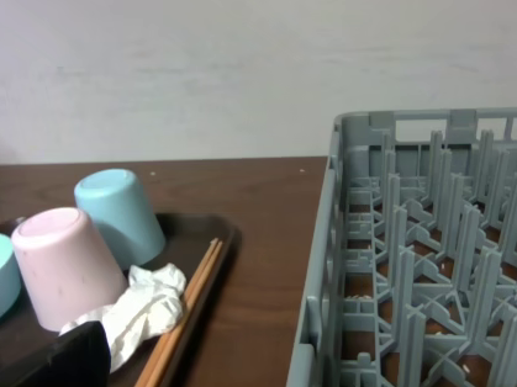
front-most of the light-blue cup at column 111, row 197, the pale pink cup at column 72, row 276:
The pale pink cup
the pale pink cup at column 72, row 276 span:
3.5 inches
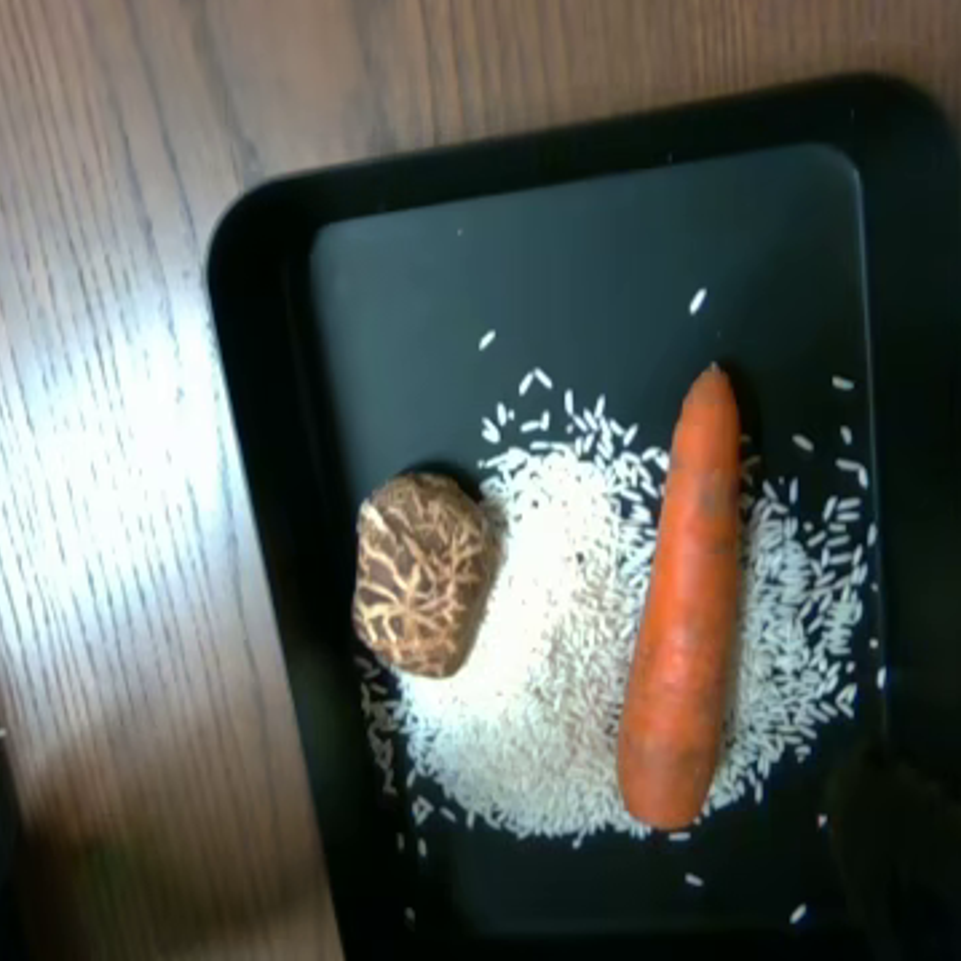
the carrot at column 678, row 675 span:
5.2 inches
